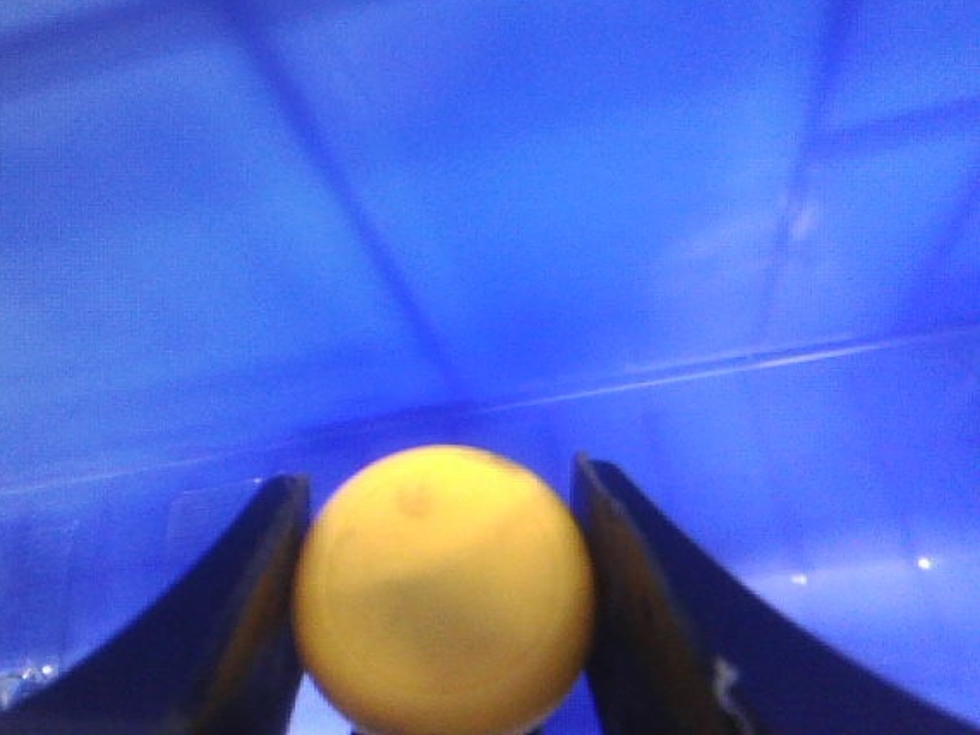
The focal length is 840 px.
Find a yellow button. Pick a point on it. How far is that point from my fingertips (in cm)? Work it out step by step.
Where the fingertips would meet: at (442, 533), depth ~ 11.7 cm
Yellow button: at (443, 589), depth ~ 9.4 cm
Ahead = object depth - fingertip depth = 9.4 - 11.7 = -2.3 cm
Right of the fingertips ~ 0.0 cm
Down from the fingertips ~ 0.0 cm
Distance = sqrt(ahead**2 + right**2 + down**2) = sqrt((-2.3)**2 + 0.0**2 + 0.0**2) = 2.3 cm
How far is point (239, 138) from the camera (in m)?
0.105
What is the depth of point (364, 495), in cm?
10.2
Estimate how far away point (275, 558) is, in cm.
9.1
